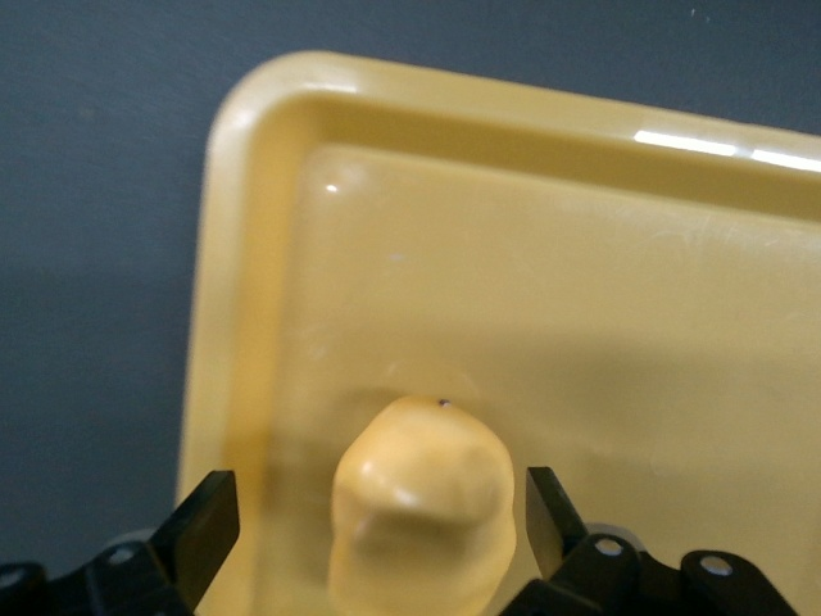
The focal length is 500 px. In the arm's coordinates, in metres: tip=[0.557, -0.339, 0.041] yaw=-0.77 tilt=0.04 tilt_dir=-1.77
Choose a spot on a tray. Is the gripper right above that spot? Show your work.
Tray: pixel (588, 270)
Spot straight below the gripper: (383, 498)
Error right in the picture: about 0.083 m
Error up in the picture: about 0.074 m
Picture right, in the arm's axes = (cos(yaw), sin(yaw)) = (cos(-0.77), sin(-0.77)) = (0.718, -0.696)
Picture up, in the arm's axes = (-sin(yaw), cos(yaw)) = (0.696, 0.718)
Move = error right * picture right + error up * picture up = 0.083 * (0.718, -0.696) + 0.074 * (0.696, 0.718) = (0.111, -0.005) m
New position = tip + move = (0.557, -0.339) + (0.111, -0.005) = (0.668, -0.344) m
Distance to move = sqrt(0.111^2 + (-0.005)^2) = 0.111 m
Lined up (within 0.02 m)? 0.111 >= 0.02, so no
